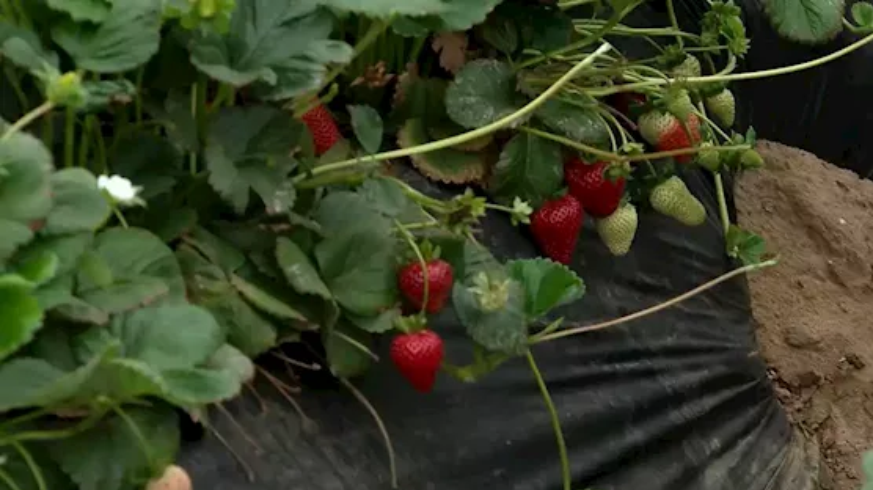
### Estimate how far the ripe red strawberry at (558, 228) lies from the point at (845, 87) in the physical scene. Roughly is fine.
That's roughly 56 centimetres.

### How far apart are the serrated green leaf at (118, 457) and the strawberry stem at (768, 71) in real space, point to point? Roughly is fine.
Looks like 54 centimetres.

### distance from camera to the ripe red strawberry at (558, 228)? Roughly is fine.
The camera is 115 centimetres from the ripe red strawberry at (558, 228).

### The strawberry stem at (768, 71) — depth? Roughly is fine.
It's roughly 120 centimetres from the lens.

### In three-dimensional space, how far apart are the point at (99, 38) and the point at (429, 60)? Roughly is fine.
Roughly 30 centimetres in a straight line.

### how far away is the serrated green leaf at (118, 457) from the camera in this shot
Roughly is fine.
The serrated green leaf at (118, 457) sits about 87 centimetres away.

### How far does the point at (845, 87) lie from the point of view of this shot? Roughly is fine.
It's about 162 centimetres away.

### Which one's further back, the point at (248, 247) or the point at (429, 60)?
It would be the point at (429, 60).

